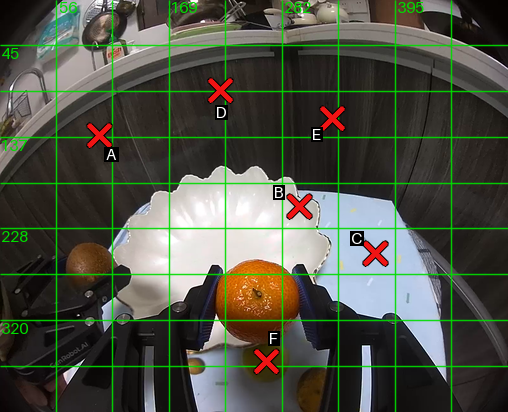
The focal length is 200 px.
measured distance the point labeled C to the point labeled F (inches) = 8
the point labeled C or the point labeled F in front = point labeled F
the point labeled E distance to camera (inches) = 16
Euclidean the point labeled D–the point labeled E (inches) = 11
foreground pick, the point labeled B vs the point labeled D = point labeled B
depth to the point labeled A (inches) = 12
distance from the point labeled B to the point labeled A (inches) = 18
